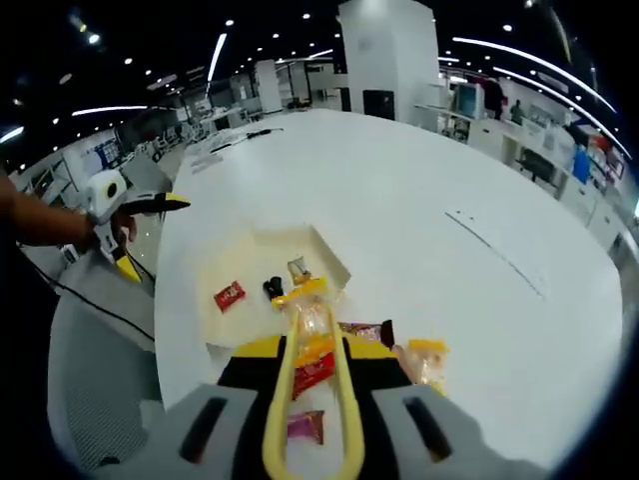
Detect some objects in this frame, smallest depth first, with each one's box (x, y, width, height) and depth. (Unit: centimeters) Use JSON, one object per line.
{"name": "red candy packet", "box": [293, 352, 42, 48], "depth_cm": 18.6}
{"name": "red candy packet", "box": [214, 281, 32, 32], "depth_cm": 26.3}
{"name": "black plastic object", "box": [263, 276, 21, 24], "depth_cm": 27.2}
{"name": "beige tray", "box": [197, 226, 153, 121], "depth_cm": 33.2}
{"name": "white pillar", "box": [255, 60, 28, 53], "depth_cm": 452.4}

